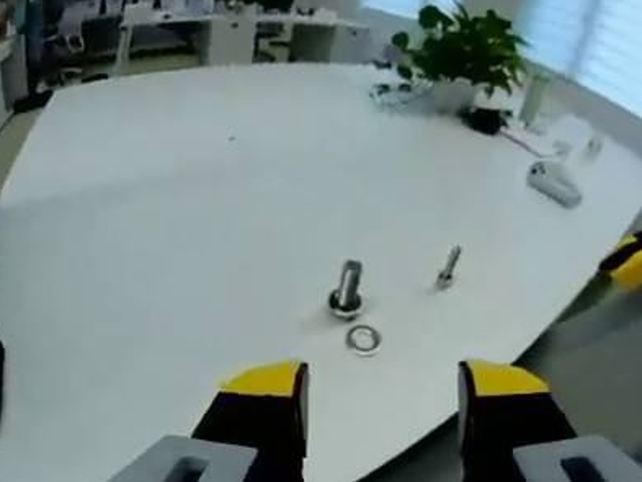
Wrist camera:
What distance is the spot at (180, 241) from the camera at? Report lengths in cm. 42.0 cm
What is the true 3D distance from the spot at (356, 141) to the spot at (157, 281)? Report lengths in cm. 50.1 cm
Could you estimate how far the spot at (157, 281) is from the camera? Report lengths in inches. 14.4 in
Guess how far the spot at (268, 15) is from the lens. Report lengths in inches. 110.1 in
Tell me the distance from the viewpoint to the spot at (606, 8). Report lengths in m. 1.395 m
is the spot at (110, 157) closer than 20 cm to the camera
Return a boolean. False
